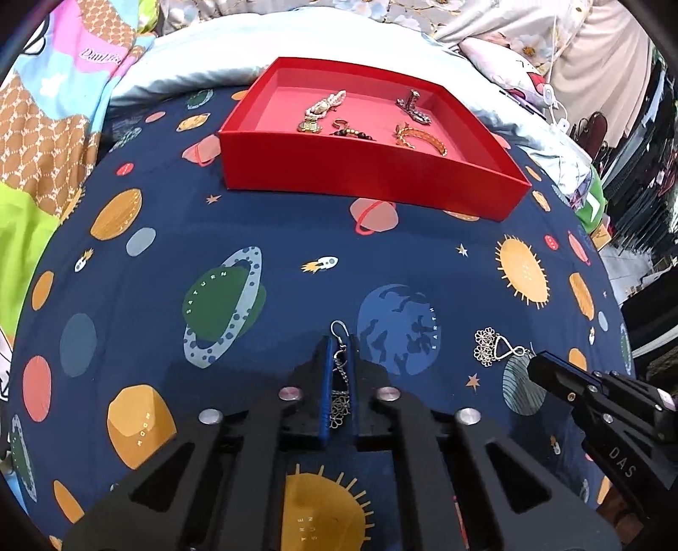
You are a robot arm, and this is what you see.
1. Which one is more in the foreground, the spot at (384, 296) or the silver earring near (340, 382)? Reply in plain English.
Between the spot at (384, 296) and the silver earring near (340, 382), the one closer to the camera is the silver earring near (340, 382).
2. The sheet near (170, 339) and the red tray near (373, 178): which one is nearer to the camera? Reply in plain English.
In the depth comparison of the sheet near (170, 339) and the red tray near (373, 178), the closer one is the sheet.
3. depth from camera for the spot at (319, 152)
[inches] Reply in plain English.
Along the camera's viewing axis, the spot at (319, 152) is 5.9 inches out.
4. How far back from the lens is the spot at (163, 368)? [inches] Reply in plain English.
The distance between the lens and the spot at (163, 368) is 4.2 inches.
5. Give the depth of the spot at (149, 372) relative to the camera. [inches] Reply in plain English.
The spot at (149, 372) is at a depth of 4.0 inches.
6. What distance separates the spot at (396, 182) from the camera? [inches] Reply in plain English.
The distance from the camera to the spot at (396, 182) is 6.8 inches.
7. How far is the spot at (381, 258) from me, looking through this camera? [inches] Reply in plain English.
The spot at (381, 258) appears at a camera distance of 6.4 inches.
